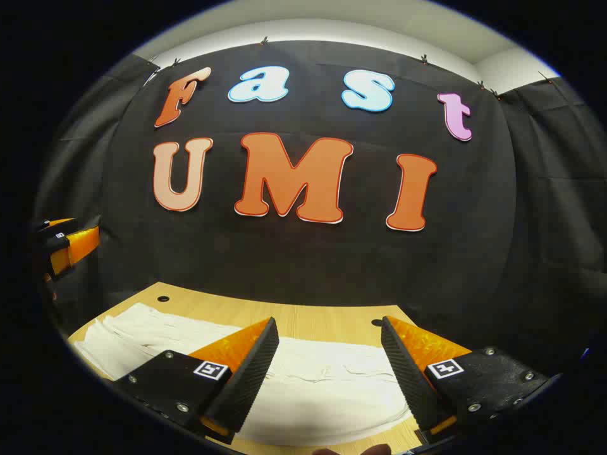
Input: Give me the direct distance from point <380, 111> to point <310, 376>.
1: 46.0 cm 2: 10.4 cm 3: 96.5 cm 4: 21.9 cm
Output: 3: 96.5 cm
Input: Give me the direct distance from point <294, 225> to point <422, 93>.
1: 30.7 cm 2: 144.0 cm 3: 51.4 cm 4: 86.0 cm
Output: 4: 86.0 cm
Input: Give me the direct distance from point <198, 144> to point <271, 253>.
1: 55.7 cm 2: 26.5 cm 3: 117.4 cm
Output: 1: 55.7 cm
